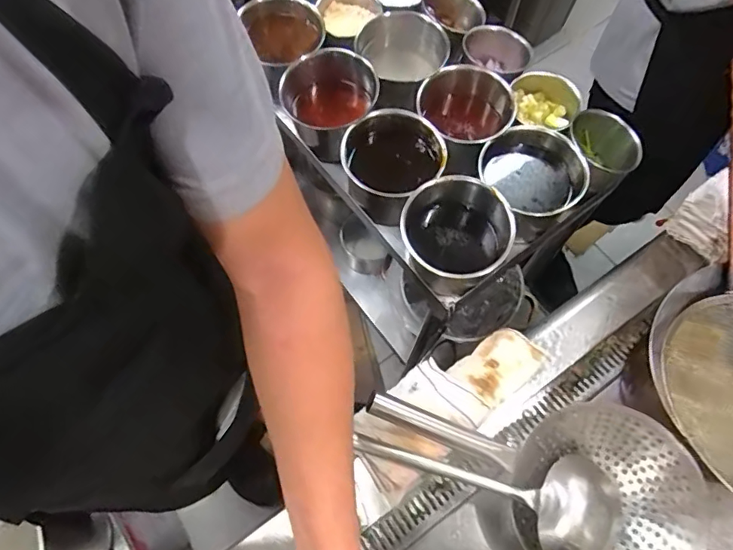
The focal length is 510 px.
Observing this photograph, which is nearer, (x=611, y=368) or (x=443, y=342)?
(x=611, y=368)

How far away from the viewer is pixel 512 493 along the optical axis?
63.3 centimetres

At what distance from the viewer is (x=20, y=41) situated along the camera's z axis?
176 mm

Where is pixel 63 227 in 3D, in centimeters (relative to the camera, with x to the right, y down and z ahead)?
(-13.6, -2.1, 22.8)

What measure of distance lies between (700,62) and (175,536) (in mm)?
1566

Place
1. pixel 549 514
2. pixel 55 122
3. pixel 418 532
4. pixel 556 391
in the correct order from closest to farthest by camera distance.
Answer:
pixel 55 122 < pixel 549 514 < pixel 418 532 < pixel 556 391

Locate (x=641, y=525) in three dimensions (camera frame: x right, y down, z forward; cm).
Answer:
(35.5, 32.3, 65.5)

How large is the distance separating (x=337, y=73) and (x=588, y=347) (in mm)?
606

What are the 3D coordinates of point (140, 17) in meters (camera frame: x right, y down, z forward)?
(-0.097, -0.110, 0.217)

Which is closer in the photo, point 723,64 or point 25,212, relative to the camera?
point 25,212

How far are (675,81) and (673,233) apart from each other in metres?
0.306

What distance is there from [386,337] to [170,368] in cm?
97.1

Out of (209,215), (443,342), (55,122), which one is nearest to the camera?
(55,122)

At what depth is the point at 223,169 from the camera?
282 mm

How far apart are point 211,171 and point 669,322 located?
573 millimetres

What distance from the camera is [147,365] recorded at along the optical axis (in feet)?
1.271

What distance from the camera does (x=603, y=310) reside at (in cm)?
76.5

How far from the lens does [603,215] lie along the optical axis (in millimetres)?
1203

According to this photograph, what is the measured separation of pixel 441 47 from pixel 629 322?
560 millimetres

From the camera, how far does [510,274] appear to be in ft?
3.667

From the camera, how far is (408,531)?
2.284 feet

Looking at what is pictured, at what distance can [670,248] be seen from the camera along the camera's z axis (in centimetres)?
81.3

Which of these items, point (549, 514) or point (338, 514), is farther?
point (549, 514)
